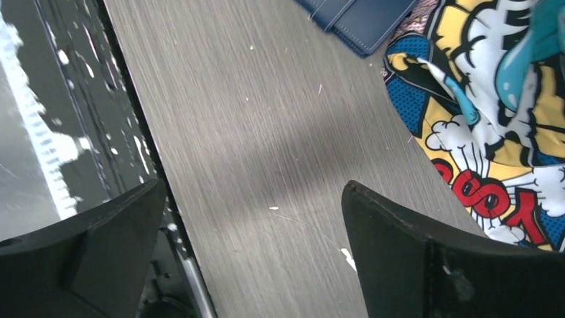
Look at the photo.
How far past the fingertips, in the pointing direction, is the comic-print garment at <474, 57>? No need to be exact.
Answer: Approximately 13 cm.
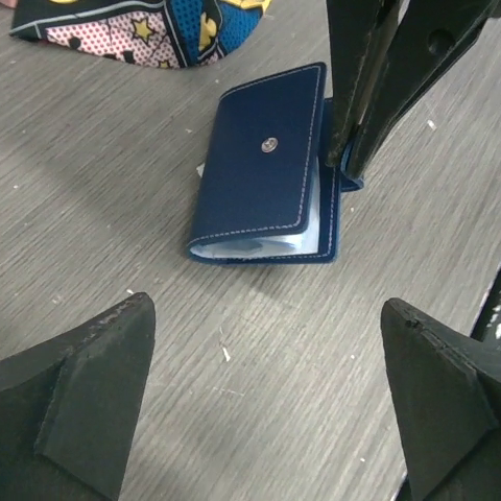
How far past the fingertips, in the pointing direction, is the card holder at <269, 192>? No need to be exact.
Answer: Approximately 8 cm.
